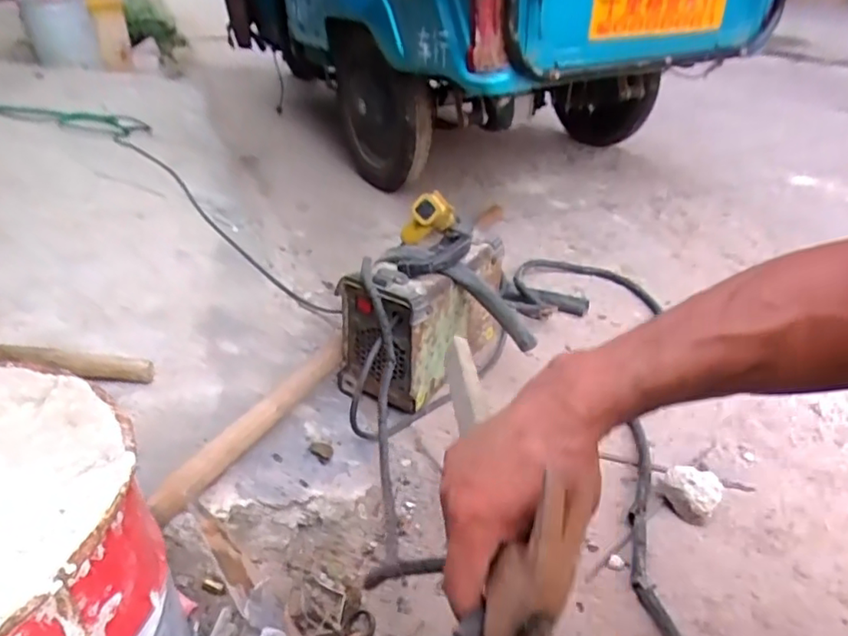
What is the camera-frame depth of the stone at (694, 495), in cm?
72.2
